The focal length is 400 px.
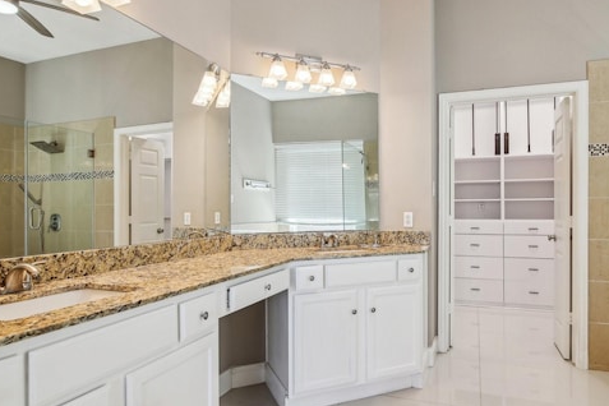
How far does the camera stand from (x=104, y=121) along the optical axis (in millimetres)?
1870

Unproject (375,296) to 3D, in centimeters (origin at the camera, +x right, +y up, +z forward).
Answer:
(44, -58, 242)

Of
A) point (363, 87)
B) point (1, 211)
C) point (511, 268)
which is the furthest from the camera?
point (511, 268)

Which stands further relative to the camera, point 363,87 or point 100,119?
point 363,87

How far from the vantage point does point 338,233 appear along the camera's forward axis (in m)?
2.90

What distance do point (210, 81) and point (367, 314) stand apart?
1754 millimetres

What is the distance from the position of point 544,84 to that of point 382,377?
7.83 feet

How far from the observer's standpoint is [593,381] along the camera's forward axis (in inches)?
102

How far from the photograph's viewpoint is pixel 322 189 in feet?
9.61

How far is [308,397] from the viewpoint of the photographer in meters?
2.34

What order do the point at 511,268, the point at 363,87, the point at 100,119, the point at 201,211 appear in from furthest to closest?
the point at 511,268
the point at 363,87
the point at 201,211
the point at 100,119

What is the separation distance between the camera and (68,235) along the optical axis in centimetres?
172

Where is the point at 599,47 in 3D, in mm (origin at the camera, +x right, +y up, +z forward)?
(2144, 1127, 2737)

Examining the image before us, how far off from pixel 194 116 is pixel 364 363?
1812 millimetres

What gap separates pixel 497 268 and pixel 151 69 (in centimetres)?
410

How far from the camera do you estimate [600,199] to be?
274 cm

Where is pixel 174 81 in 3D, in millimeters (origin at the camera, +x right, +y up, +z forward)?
(-721, 683, 2272)

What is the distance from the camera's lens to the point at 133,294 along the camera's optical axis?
1.36 meters

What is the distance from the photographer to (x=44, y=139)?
5.33 feet

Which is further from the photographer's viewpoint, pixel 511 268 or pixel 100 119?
pixel 511 268

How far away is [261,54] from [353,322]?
190cm

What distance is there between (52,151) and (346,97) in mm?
1943

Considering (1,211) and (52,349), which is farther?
(1,211)
